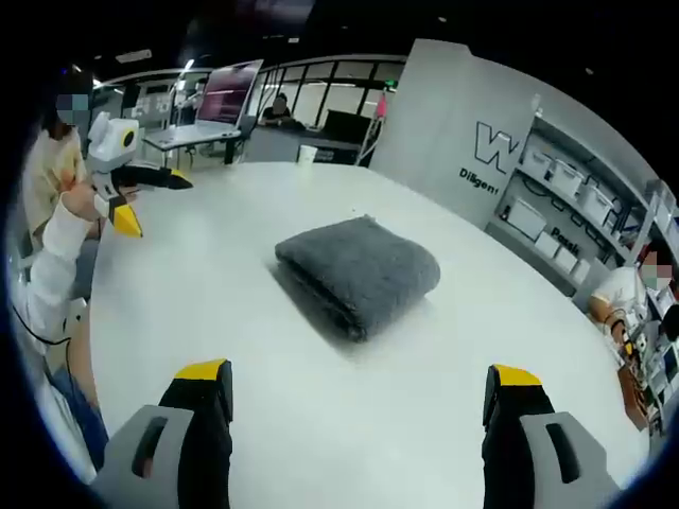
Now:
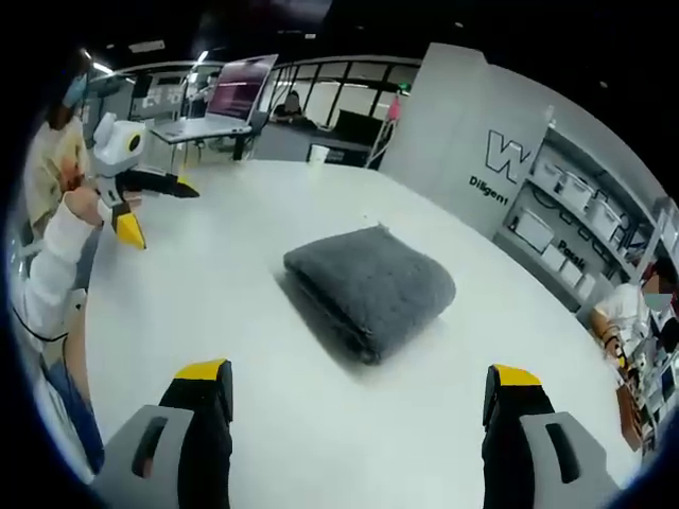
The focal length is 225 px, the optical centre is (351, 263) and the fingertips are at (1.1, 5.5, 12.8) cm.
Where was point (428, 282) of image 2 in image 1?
[411, 263]
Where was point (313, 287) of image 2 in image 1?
[303, 274]
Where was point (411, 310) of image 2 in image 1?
[394, 288]
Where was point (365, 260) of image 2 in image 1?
[350, 246]
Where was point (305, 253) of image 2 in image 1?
[295, 244]
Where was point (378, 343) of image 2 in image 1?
[363, 318]
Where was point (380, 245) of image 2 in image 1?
[365, 233]
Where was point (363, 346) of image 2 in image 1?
[350, 323]
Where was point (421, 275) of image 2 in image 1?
[405, 258]
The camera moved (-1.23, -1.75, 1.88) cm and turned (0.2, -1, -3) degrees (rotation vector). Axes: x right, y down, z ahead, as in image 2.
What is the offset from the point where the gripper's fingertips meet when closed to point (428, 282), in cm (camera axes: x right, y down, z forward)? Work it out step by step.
In image 1: (411, 263)
Lens distortion: small
With the camera's turn undone = (411, 263) rotated by (-0.2, 1, 3) degrees = (415, 267)
Shift in y = 267 - 282 = -15 px
Pixels from centre = 267 - 263 = 4 px
Depth = (focal length * move down - pixels from centre * move ahead) / shift = (225 * (-1.75) - 4 * 1.88) / (-15) = (-393.75 - 7.52) / (-15) = -401.27 / (-15) = 26.8 cm
Right of the camera ≈ 9.5 cm
Down from the camera ≈ 2.4 cm
From the fingertips = (right, down, depth) - fingertips = (9.5, 2.4, 26.8) - (1.1, 5.5, 12.8) = (8.4, -3.1, 14.0) cm
Would closing now pinch that exact spot? no
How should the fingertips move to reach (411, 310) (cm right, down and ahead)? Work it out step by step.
In image 1: (394, 288)
Lens distortion: small
With the camera's turn undone = (394, 288) rotated by (-0.2, 1, 3) degrees = (397, 291)
Shift in y = 291 - 310 = -19 px
Pixels from centre = 291 - 263 = 28 px
Depth = (focal length * move down - pixels from centre * move ahead) / shift = (225 * (-1.75) - 28 * 1.88) / (-19) = (-393.75 - 52.64) / (-19) = -446.39 / (-19) = 23.5 cm
Right of the camera ≈ 6.5 cm
Down from the camera ≈ 5.1 cm
From the fingertips = (right, down, depth) - fingertips = (6.5, 5.1, 23.5) - (1.1, 5.5, 12.8) = (5.4, -0.4, 10.7) cm
Would closing now pinch that exact spot? no
